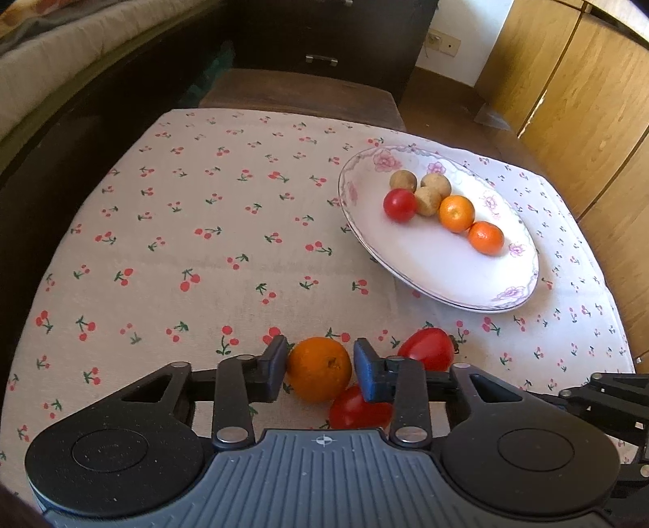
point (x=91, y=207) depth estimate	19.2 centimeters
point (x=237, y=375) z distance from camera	9.0 centimeters
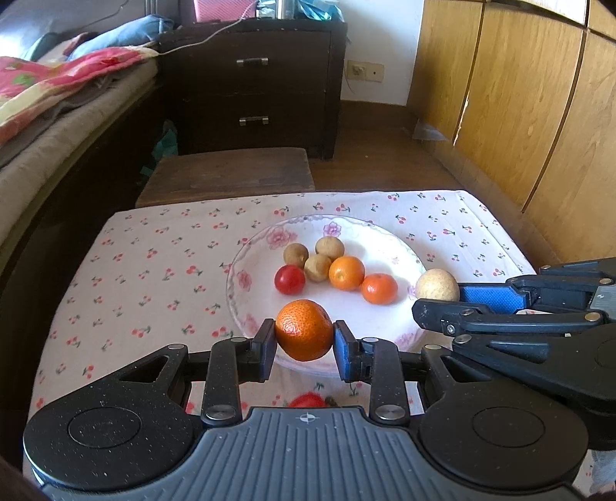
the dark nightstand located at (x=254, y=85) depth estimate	74.3 centimeters
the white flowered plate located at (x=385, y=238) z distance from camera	30.0 centimeters
